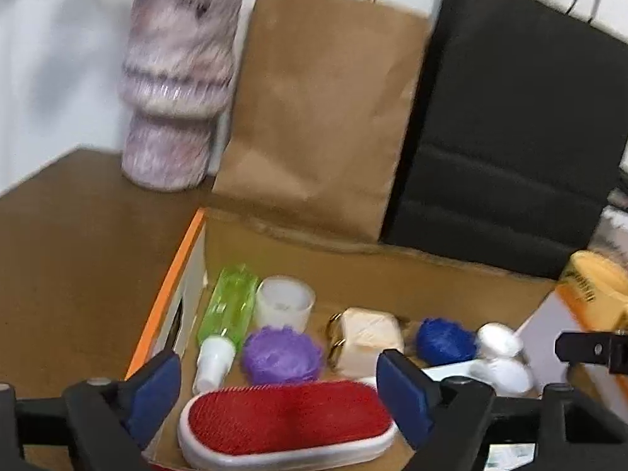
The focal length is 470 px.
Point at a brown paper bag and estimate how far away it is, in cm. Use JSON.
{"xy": [330, 68], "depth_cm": 50.7}
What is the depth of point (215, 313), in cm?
33.3
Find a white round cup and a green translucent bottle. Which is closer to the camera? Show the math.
White round cup: pixel (284, 301), depth ~ 36.5 cm
Green translucent bottle: pixel (224, 324), depth ~ 32.6 cm
Comparison: 32.6 < 36.5
Closer: green translucent bottle
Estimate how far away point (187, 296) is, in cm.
32.2
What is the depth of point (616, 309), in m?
0.386
